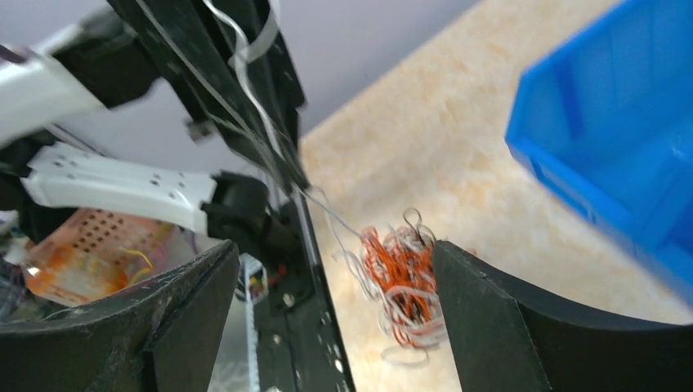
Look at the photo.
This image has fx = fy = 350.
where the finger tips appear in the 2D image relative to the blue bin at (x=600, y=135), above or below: below
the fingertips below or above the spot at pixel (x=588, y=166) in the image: below
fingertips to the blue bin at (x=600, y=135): 34.5 cm
